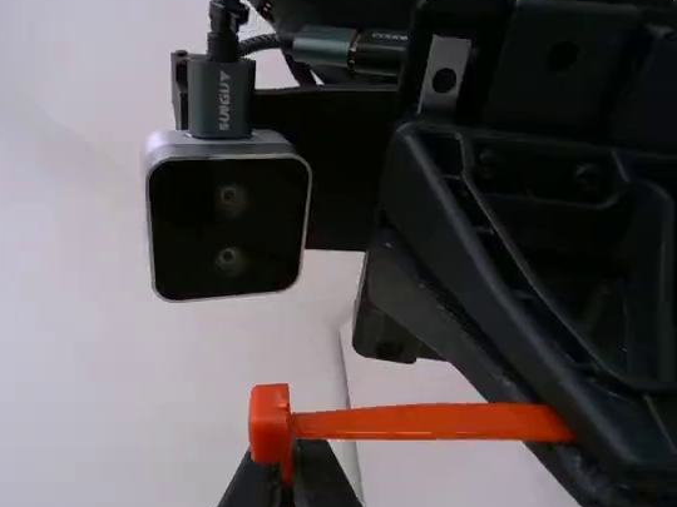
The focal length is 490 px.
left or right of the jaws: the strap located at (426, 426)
right
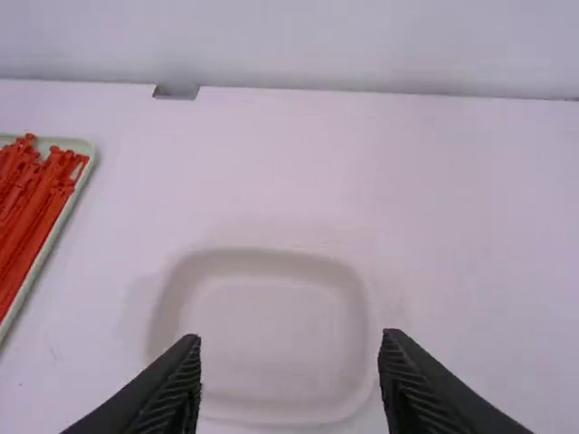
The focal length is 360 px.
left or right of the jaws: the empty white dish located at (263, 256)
left
